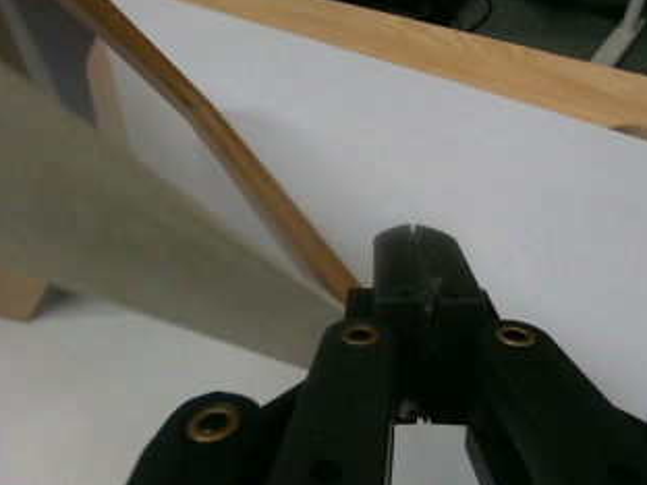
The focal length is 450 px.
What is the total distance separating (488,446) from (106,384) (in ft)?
0.647

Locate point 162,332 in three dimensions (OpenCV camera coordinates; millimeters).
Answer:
(-78, 44, 230)

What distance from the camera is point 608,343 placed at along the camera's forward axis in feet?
0.616

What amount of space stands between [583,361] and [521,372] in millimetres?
154

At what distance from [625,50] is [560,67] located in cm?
127.8

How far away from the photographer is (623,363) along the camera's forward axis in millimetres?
181

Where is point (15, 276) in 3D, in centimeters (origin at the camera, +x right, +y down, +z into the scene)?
(-14.2, 1.6, 22.2)

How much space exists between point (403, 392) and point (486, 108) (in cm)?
26.4

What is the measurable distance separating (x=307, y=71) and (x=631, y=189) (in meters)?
0.243

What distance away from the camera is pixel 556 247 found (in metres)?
0.222

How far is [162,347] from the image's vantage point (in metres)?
0.225

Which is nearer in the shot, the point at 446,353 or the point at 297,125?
the point at 446,353

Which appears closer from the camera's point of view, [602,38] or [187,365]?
[187,365]

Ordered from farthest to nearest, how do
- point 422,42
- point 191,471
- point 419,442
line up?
1. point 422,42
2. point 419,442
3. point 191,471

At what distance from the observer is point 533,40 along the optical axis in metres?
1.408

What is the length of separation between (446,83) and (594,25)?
1.487 m

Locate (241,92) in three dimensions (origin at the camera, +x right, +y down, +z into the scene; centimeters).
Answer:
(-6.1, -11.5, 35.2)

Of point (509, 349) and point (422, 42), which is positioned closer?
point (509, 349)

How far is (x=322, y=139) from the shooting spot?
0.302 meters

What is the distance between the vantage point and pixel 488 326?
0.073 meters

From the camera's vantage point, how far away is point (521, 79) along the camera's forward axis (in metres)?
0.342

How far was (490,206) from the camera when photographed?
245 mm

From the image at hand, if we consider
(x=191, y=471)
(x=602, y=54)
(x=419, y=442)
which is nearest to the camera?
(x=191, y=471)
